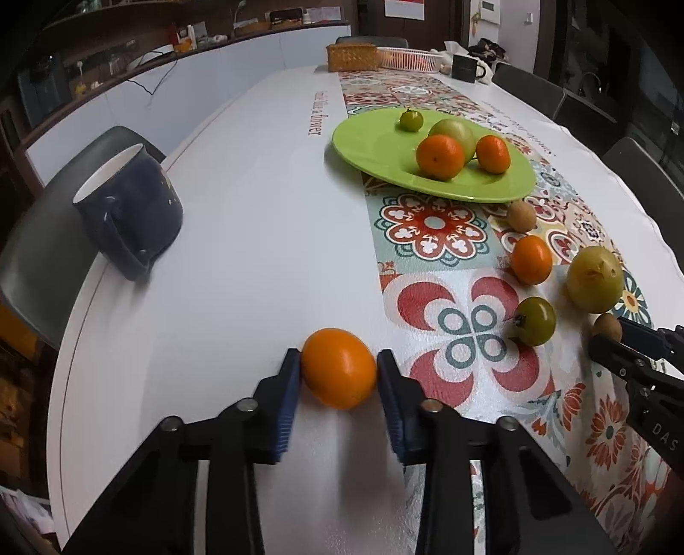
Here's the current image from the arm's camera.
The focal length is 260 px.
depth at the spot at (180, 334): 14.5 centimetres
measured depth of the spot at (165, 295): 16.3 centimetres
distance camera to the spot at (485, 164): 20.4 centimetres
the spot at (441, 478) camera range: 4.8 centimetres
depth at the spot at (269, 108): 39.0 centimetres
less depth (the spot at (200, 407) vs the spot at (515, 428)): the spot at (515, 428)
